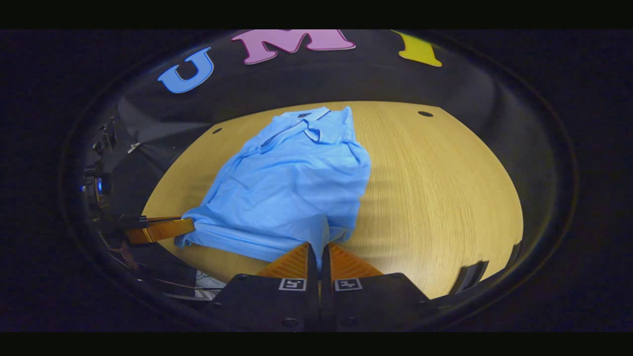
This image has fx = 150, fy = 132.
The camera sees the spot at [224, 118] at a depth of six hundred three millimetres.
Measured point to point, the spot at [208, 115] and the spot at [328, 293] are nine hundred nineteen millimetres apart.
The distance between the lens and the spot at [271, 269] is ninety-one millimetres.
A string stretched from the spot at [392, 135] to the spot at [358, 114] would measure one hundred sixty-three millimetres.
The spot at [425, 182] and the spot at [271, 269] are two hundred eighty-six millimetres apart.
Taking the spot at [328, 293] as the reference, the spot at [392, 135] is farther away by two hundred sixty-two millimetres.
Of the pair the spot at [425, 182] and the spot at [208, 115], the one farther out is the spot at [208, 115].
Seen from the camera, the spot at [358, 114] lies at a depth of four hundred sixteen millimetres.
